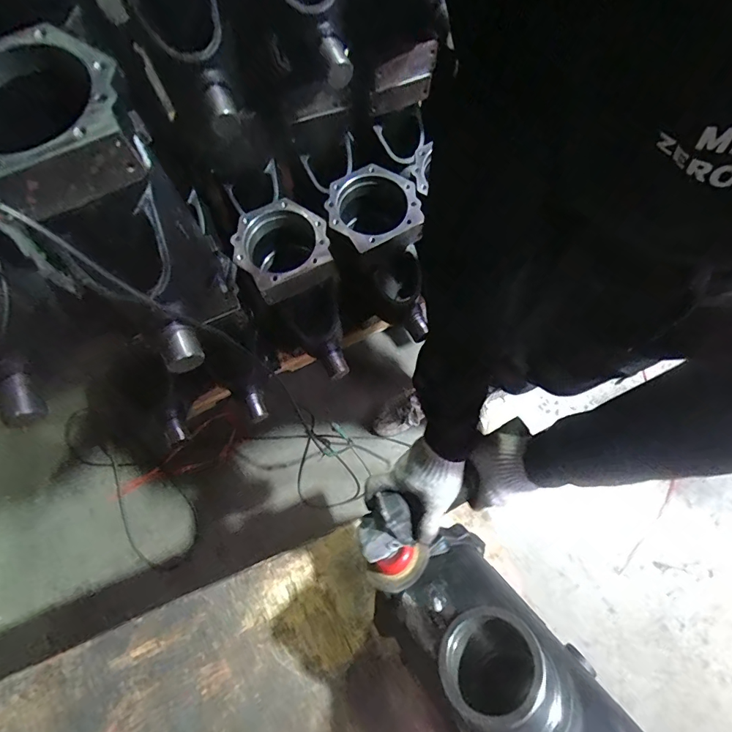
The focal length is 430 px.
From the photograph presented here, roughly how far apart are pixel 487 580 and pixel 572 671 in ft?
0.421

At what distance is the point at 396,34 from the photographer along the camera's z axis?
32.47 inches

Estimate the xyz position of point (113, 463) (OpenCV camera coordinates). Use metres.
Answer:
(-0.779, 0.301, 1.317)

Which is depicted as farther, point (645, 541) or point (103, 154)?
point (645, 541)

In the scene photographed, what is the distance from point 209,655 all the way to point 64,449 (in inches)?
38.26

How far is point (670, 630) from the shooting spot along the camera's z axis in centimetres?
112.9

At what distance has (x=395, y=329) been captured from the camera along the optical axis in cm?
130.0

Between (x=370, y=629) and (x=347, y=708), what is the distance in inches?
4.45

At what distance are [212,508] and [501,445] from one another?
3.267ft

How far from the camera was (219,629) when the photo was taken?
68.9 cm

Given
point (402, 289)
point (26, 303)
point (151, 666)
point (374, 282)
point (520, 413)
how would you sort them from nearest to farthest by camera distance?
point (26, 303), point (151, 666), point (374, 282), point (402, 289), point (520, 413)

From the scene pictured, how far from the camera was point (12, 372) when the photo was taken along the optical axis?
0.567 metres

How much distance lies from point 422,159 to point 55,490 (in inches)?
54.92

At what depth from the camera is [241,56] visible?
0.686 meters

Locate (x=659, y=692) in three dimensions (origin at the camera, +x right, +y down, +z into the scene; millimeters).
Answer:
(745, 831, 1086)

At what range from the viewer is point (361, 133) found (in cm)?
95.9

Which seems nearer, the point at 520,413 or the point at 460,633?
the point at 460,633

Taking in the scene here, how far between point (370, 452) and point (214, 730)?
2.248ft

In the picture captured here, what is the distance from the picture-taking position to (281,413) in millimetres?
1269

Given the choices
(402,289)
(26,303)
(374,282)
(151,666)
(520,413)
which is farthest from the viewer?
(520,413)

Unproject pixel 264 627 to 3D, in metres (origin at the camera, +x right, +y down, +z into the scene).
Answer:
(-0.164, 0.424, 0.692)

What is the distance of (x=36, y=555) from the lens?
1.243 metres

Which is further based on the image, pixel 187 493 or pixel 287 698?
pixel 187 493
